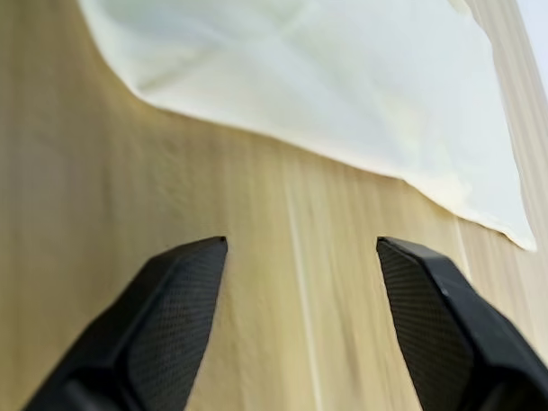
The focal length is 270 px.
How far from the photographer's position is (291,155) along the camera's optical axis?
150mm

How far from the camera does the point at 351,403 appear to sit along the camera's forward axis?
0.13m

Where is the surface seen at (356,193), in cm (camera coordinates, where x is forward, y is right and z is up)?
(17.5, 5.3, 0.7)

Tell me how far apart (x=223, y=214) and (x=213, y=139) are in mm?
34

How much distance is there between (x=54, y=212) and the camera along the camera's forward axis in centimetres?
8.8

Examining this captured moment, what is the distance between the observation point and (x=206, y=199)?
0.12m

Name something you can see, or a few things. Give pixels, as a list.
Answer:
- T-shirt (298,75)

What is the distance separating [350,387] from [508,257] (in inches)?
9.43

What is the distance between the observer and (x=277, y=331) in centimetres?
12.2

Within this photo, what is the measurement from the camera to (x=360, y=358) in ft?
0.47

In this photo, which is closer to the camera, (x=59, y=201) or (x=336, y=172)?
(x=59, y=201)

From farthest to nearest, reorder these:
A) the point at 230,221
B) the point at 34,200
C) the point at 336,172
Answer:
the point at 336,172 > the point at 230,221 > the point at 34,200

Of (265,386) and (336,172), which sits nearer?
(265,386)

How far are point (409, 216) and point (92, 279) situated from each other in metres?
0.20

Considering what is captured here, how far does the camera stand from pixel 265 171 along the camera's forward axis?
0.14 m

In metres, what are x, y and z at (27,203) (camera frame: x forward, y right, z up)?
(0.085, -0.076, 0.000)

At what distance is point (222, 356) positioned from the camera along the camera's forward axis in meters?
0.11
